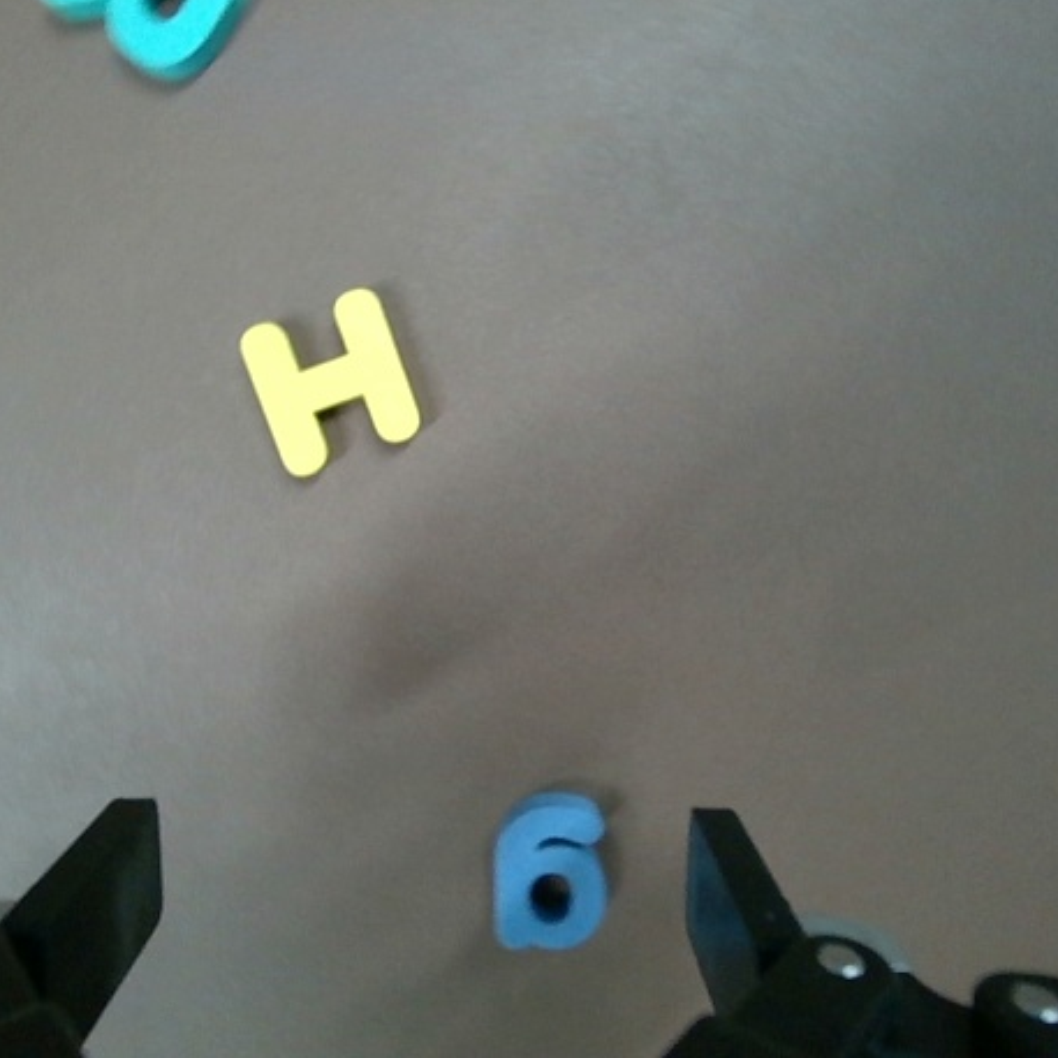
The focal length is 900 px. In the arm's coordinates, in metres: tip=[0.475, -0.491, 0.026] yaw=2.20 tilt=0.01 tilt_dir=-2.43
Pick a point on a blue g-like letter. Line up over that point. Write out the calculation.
Blue g-like letter: pixel (549, 871)
Where the gripper would land: (435, 782)
Offset right in the picture ≈ 0.024 m
Offset up in the picture ≈ -0.018 m
Picture right, in the arm's axes = (cos(yaw), sin(yaw)) = (cos(2.20), sin(2.20)) = (-0.589, 0.808)
Picture up, in the arm's axes = (-sin(yaw), cos(yaw)) = (-0.808, -0.589)
Move = offset right × picture right + offset up × picture up = 0.024 × (-0.589, 0.808) + (-0.018) × (-0.808, -0.589) = (0.000, 0.030) m
New position = tip + move = (0.475, -0.491) + (0.000, 0.030) = (0.475, -0.461) m
Length of the move = √(0.000² + 0.030²) = 0.030 m
Lined up before the move (within 0.02 m)? 0.030 ≥ 0.02, so no
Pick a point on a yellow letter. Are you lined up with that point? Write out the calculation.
Yellow letter: pixel (297, 392)
Where the gripper would land: (435, 782)
Offset right in the picture ≈ -0.026 m
Offset up in the picture ≈ 0.085 m
Picture right, in the arm's axes = (cos(yaw), sin(yaw)) = (cos(2.20), sin(2.20)) = (-0.589, 0.808)
Picture up, in the arm's axes = (-sin(yaw), cos(yaw)) = (-0.808, -0.589)
Move = offset right × picture right + offset up × picture up = -0.026 × (-0.589, 0.808) + 0.085 × (-0.808, -0.589) = (-0.053, -0.071) m
New position = tip + move = (0.475, -0.491) + (-0.053, -0.071) = (0.422, -0.562) m
Length of the move = √((-0.053)² + (-0.071)²) = 0.089 m
Lined up (within 0.02 m)? 0.089 ≥ 0.02, so no
